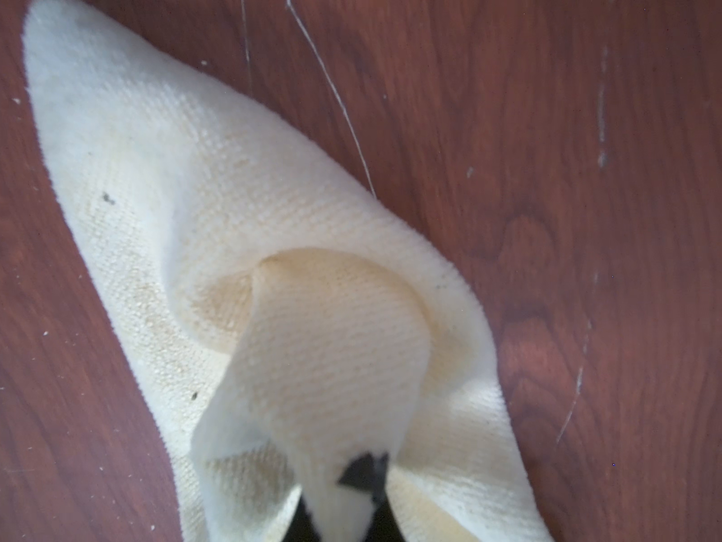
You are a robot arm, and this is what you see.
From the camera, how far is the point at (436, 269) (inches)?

~4.0 inches.

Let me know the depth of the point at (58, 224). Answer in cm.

~10.6 centimetres.

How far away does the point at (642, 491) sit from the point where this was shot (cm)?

~12.6 centimetres.

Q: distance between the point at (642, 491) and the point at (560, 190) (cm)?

~11.9 centimetres.

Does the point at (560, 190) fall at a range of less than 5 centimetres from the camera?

No.

